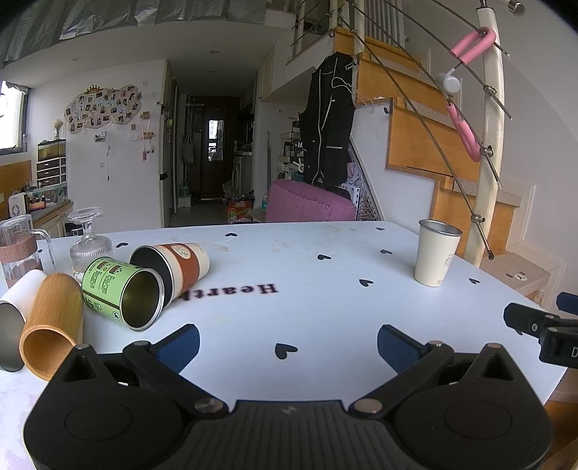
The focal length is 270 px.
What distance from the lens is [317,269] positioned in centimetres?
47.2

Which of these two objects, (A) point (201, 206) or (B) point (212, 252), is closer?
(B) point (212, 252)

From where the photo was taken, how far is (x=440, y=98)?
1.007m

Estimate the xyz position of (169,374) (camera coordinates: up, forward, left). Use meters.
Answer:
(-0.034, 0.072, 0.037)

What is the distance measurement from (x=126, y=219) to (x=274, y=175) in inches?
64.73

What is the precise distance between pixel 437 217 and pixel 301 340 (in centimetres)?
59.2

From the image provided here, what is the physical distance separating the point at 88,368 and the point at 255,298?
0.302m

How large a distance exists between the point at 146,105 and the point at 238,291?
2.757 m

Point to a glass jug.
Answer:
(18,250)

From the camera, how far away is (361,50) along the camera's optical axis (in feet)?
2.821

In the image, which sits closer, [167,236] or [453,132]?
[167,236]

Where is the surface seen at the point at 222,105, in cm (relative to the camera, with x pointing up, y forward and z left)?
(263.3, 383.1, 109.3)

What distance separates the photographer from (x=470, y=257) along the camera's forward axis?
58.8cm

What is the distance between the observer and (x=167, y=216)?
2.894 metres

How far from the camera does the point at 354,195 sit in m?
1.045

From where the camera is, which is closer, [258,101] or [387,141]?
[387,141]

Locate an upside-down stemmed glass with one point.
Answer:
[89, 242]

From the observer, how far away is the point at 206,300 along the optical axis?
1.156ft

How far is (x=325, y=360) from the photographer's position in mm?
267
